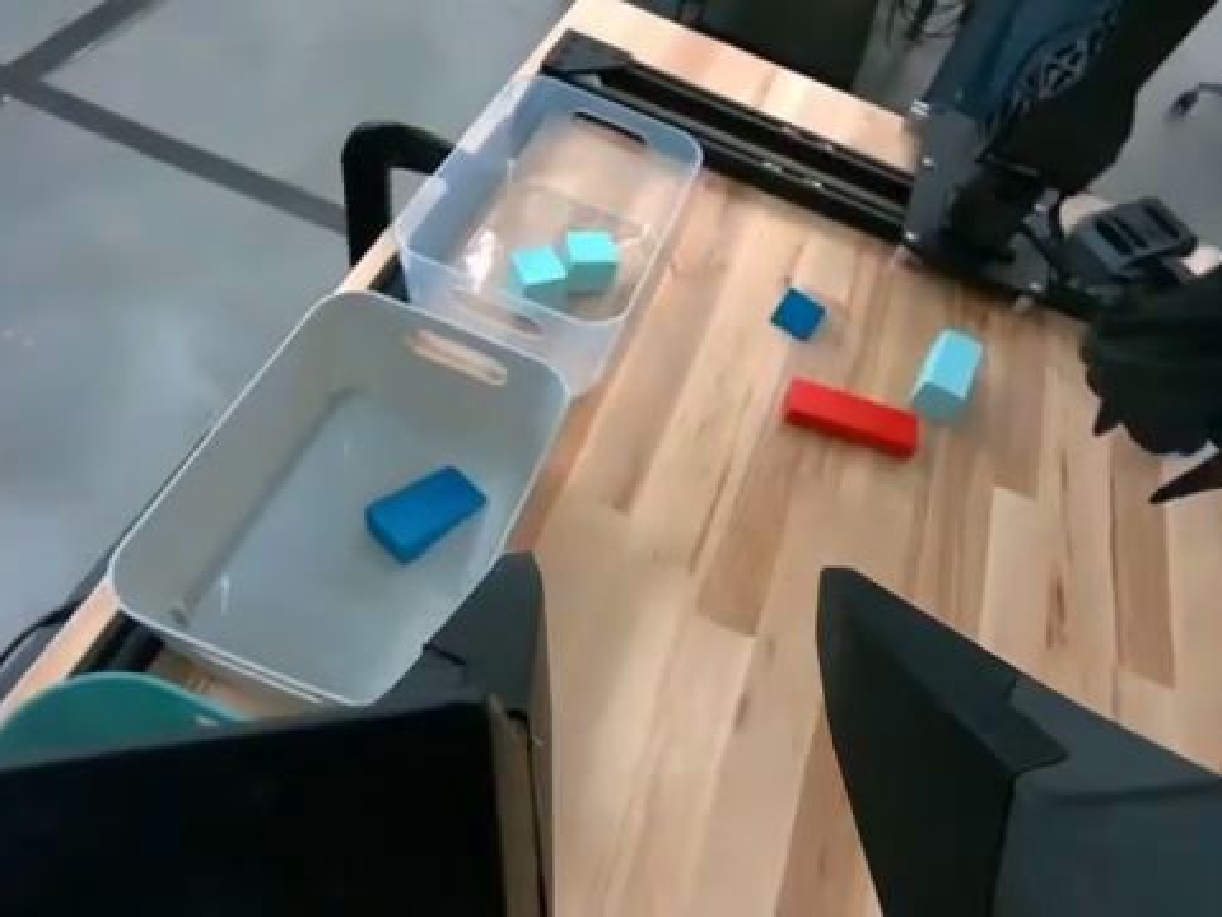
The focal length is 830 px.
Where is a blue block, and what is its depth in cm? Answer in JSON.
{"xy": [411, 518], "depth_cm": 43.1}
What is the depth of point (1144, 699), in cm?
49.9
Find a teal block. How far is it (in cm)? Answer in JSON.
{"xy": [594, 253], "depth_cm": 54.7}
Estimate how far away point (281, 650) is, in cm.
39.8
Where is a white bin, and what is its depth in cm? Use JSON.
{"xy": [253, 574], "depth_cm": 41.2}
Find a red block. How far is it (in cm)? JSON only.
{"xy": [826, 408], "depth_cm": 54.6}
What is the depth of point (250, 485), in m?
0.413
